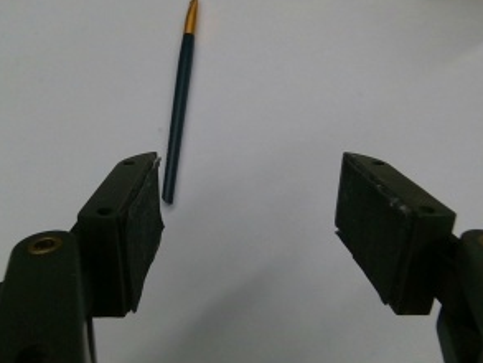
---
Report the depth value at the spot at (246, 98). 19.4 cm
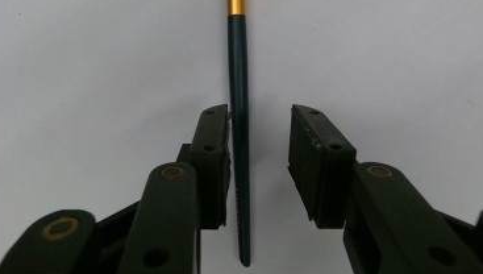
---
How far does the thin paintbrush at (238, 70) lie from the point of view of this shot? 11.8 cm
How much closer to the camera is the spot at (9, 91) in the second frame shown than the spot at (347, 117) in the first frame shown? 5.9 cm
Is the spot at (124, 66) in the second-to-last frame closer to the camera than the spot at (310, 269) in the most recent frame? no
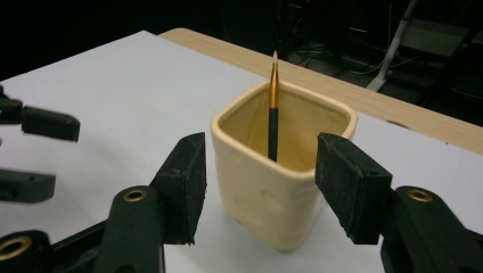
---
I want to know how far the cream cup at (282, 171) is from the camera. 13.6 cm
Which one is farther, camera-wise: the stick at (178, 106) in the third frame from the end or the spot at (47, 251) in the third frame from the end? the stick at (178, 106) in the third frame from the end
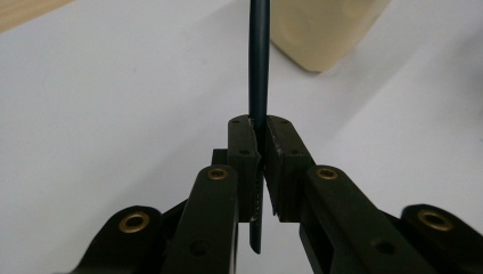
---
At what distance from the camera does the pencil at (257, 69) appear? 9.0 cm
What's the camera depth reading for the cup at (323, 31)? 19.3 cm
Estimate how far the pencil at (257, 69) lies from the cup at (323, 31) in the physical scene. 13.2 cm
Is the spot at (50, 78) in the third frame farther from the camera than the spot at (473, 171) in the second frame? yes
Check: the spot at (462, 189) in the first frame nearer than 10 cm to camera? no
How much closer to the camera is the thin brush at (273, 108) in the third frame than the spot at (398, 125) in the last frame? 3.3 cm
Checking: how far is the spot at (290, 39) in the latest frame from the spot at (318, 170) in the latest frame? 18.0 cm
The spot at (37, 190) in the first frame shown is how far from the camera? 16.2 cm
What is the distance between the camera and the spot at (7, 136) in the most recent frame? 19.4 cm
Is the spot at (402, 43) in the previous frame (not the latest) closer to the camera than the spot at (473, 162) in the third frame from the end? no
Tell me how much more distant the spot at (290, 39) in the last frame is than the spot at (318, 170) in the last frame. 14.9 cm
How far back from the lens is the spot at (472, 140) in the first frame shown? 18.3 cm
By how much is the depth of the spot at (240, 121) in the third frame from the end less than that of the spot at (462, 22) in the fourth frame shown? 17.3 cm
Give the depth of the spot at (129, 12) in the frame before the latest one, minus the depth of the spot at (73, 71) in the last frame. 98.1 cm
